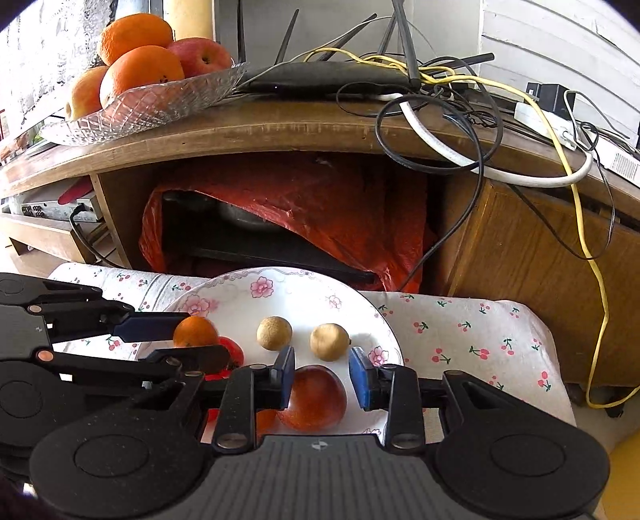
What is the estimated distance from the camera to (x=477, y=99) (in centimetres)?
33.7

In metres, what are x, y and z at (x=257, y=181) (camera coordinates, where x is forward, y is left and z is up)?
(0.309, 0.070, 0.111)

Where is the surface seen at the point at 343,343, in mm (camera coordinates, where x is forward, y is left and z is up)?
(200, -15, -42)

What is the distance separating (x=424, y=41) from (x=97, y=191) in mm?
555

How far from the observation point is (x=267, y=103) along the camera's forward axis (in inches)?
9.79

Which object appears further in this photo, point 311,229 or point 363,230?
point 363,230

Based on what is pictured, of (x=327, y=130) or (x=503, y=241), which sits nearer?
(x=327, y=130)

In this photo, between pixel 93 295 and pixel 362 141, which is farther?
pixel 362 141

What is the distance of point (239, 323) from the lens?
0.752ft

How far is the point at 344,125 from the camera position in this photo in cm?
18.3

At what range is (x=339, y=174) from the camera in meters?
0.318

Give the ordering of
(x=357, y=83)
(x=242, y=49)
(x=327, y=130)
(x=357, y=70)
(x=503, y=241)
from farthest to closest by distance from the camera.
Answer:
1. (x=242, y=49)
2. (x=357, y=70)
3. (x=357, y=83)
4. (x=503, y=241)
5. (x=327, y=130)

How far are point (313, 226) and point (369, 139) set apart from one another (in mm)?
119

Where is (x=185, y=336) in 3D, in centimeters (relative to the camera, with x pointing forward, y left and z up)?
(15.8, 7.9, -3.2)

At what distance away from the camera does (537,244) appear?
204 mm

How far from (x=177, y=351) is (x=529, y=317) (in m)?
0.289

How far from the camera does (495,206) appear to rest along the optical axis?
200mm

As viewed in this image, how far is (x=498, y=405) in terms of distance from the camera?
2.51 inches

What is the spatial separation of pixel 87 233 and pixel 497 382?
47.5cm

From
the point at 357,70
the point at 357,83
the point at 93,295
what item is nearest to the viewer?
the point at 93,295

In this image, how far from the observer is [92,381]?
0.085 metres

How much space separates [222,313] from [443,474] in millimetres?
215

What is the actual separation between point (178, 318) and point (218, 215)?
0.756ft
